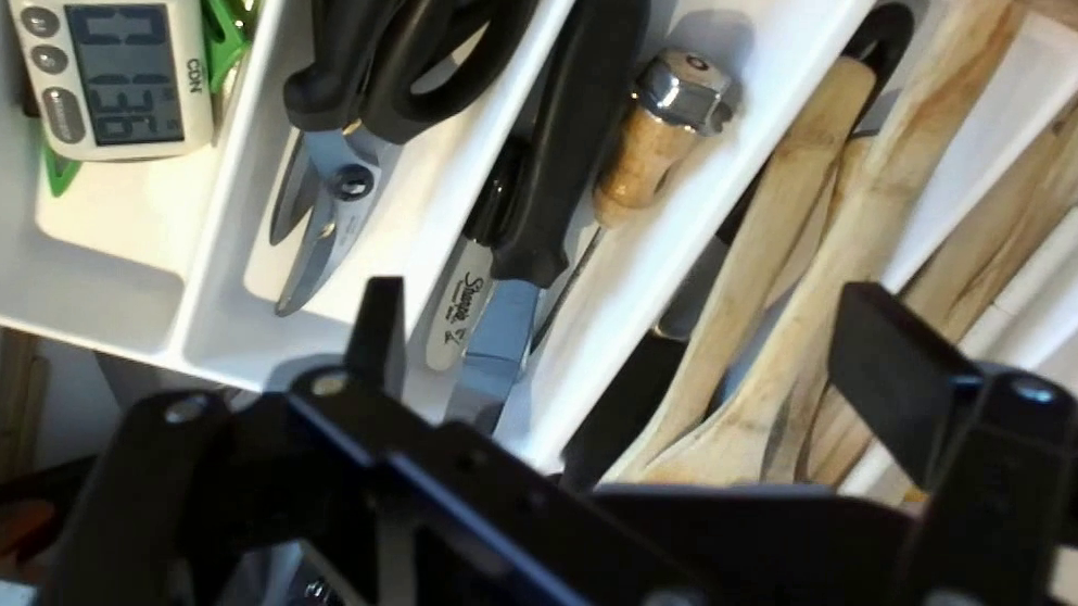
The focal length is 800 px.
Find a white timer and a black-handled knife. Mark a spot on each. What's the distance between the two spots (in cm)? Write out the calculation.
White timer: at (114, 62), depth ≈ 29.8 cm
Black-handled knife: at (576, 85), depth ≈ 30.3 cm
Gap across the image ≈ 17.4 cm
Depth gap = 30.3 − 29.8 = 0.5 cm
Straight-line distance = √(gap across the image² + depth gap²) = √(17.4² + 0.5²) = 17.4 cm
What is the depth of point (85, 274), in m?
0.376
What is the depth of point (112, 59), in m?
0.298
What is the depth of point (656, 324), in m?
0.372
